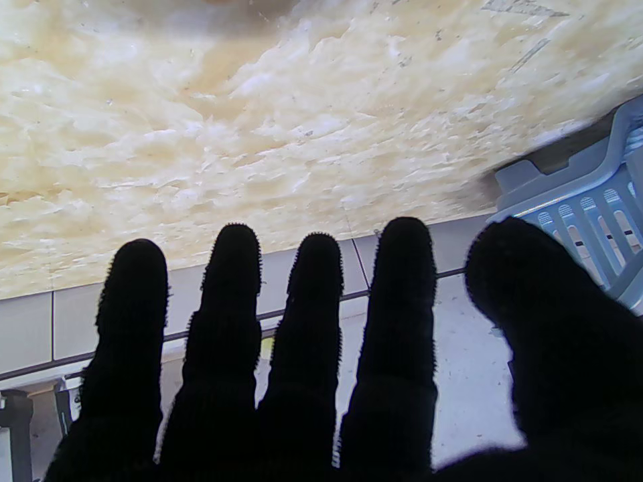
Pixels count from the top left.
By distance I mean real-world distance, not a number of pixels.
Going straight from the spot at (256, 92) to the spot at (252, 133) covers 4 cm.
From the camera's viewpoint, the closer of the spot at (352, 82) and the spot at (362, 218) is the spot at (352, 82).
The depth at the spot at (252, 133) is 26 cm.
The camera sees the spot at (87, 58) at a depth of 16 cm.
In camera coordinates, the spot at (360, 329) has a depth of 60 cm.
Of the spot at (309, 192) and the spot at (256, 92), the one nearer the lens is the spot at (256, 92).
